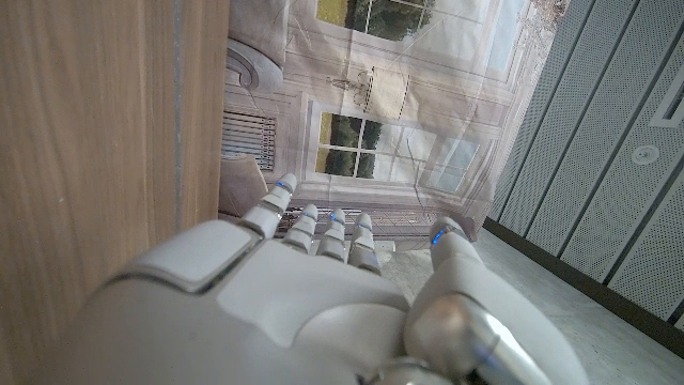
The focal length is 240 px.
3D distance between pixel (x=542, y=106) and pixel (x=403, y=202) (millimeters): 1220
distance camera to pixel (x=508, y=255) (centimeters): 132.1
